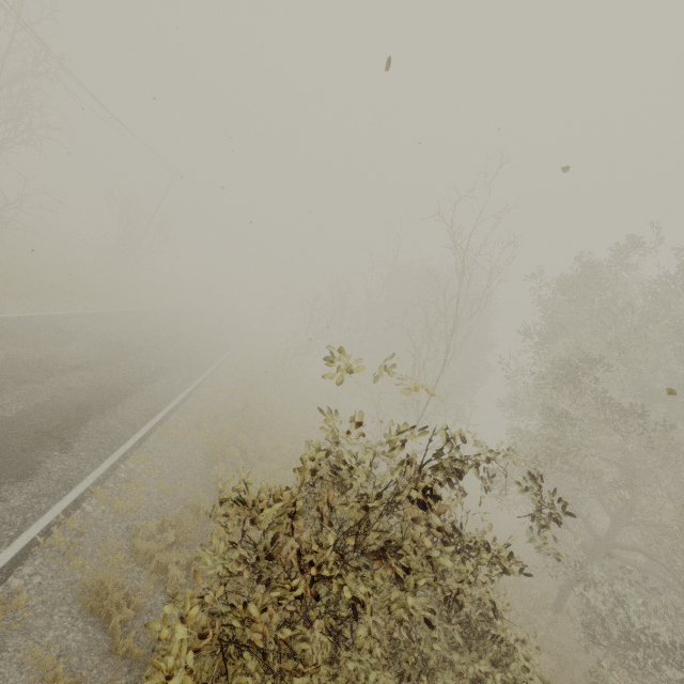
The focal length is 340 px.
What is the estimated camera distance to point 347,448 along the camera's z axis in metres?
19.5

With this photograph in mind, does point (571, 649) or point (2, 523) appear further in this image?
point (571, 649)

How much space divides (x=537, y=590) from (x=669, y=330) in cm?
1176

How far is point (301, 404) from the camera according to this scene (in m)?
23.4

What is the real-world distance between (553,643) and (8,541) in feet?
52.2

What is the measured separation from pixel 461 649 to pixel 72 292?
2491 centimetres

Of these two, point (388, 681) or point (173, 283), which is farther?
point (173, 283)

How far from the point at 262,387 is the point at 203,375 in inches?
190

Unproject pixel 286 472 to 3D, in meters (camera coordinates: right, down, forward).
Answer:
(-2.09, 4.97, 12.98)

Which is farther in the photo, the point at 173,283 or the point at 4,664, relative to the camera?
the point at 173,283

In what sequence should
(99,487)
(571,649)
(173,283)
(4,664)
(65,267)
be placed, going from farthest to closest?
(173,283)
(65,267)
(571,649)
(99,487)
(4,664)

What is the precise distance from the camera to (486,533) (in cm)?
485

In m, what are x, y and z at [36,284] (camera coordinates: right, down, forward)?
(-16.32, -3.06, 18.30)

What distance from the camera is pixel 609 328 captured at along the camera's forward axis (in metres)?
13.7

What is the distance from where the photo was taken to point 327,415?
13.0ft

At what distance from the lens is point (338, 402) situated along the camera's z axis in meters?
30.5

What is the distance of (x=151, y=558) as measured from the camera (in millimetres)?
6879

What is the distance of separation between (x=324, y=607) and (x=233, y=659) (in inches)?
43.2

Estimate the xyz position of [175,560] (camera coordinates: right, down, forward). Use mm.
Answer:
(-3354, 4411, 6902)

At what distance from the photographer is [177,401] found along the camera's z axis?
1431 cm

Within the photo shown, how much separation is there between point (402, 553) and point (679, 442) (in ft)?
48.5

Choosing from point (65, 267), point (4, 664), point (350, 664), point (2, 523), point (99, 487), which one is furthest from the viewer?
point (65, 267)
